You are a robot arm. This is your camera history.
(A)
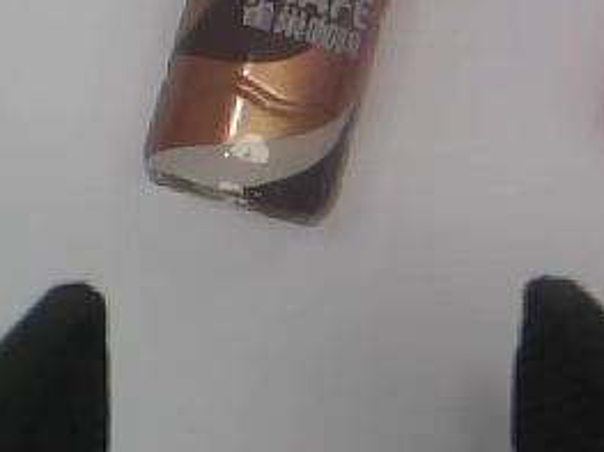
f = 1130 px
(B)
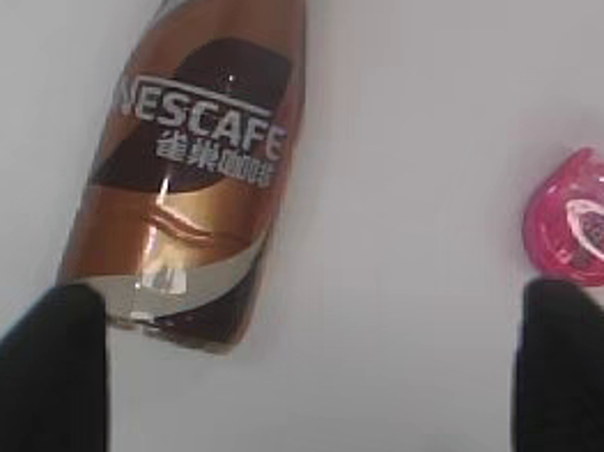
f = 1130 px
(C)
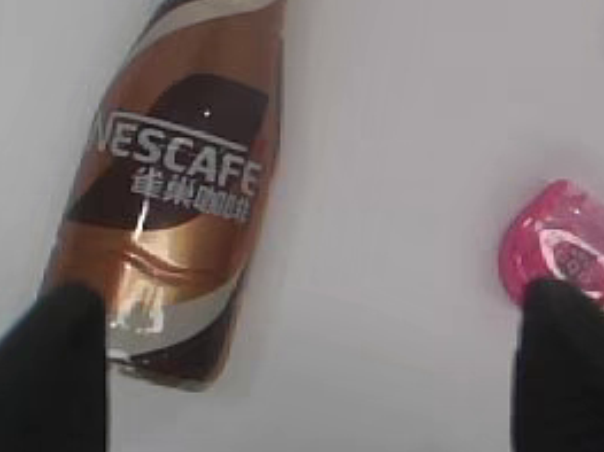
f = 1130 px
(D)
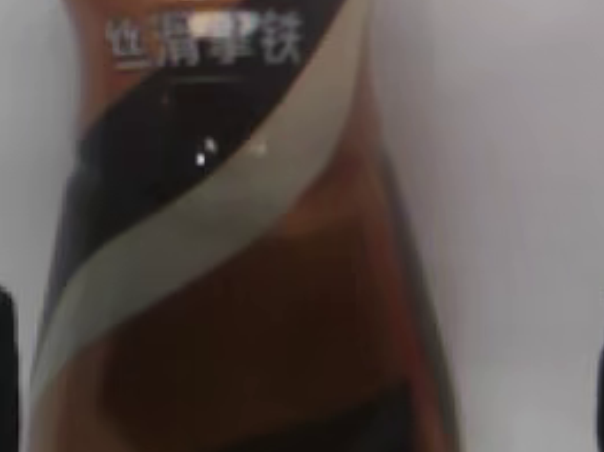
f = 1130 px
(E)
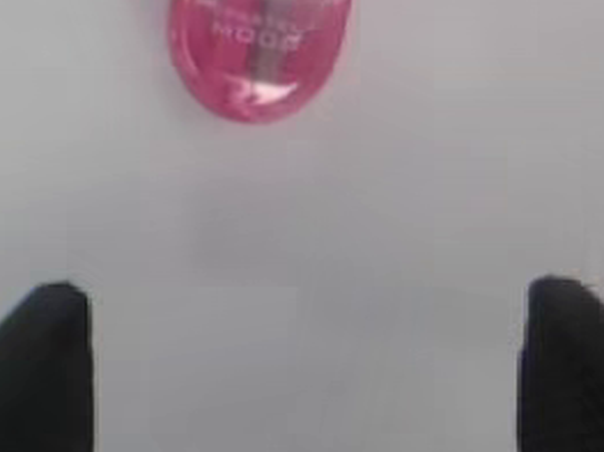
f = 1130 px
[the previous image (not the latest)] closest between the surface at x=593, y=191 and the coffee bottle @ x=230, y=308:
The coffee bottle @ x=230, y=308
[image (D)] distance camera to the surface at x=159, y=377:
123 millimetres
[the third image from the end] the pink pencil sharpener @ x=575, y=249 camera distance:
352 millimetres
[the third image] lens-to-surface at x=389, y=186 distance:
369 millimetres
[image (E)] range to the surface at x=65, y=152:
241 millimetres
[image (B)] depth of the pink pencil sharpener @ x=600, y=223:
350 millimetres
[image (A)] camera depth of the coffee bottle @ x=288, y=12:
296 millimetres
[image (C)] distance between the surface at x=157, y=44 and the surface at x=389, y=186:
93 millimetres
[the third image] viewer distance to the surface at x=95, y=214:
313 millimetres
